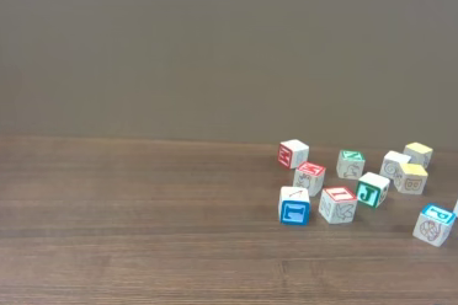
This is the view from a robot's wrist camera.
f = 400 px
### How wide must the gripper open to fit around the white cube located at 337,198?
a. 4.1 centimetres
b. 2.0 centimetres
a. 4.1 centimetres

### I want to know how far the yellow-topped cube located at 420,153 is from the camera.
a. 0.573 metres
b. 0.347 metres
a. 0.573 metres

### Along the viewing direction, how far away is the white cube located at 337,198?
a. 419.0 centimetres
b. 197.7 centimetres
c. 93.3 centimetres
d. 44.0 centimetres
d. 44.0 centimetres

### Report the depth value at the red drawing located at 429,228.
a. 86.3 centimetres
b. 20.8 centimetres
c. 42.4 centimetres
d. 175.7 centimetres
c. 42.4 centimetres

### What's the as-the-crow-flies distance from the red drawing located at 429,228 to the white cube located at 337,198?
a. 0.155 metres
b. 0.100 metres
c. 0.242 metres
b. 0.100 metres

